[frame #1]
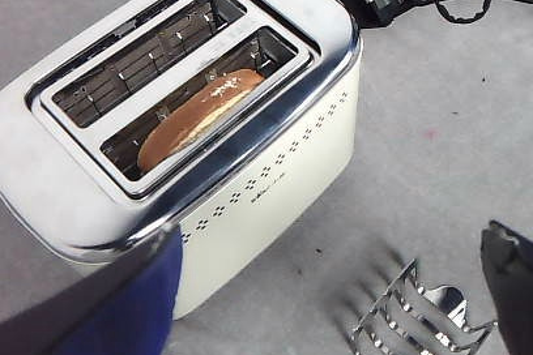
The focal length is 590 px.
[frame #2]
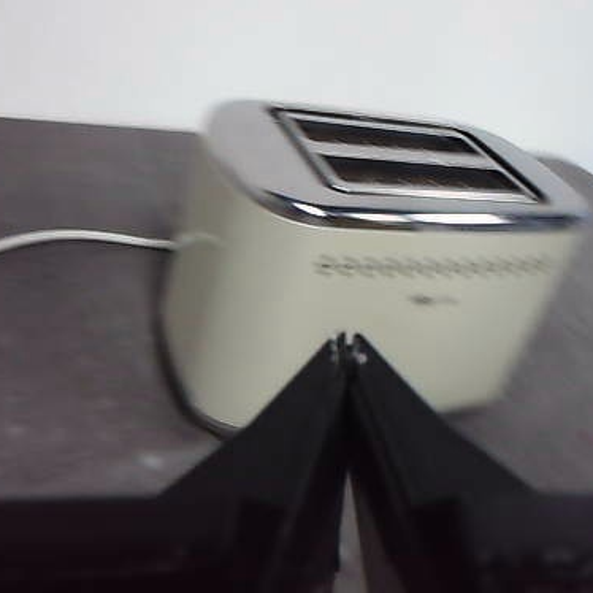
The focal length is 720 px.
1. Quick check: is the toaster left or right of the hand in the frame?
Right
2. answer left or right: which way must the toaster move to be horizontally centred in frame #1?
Right
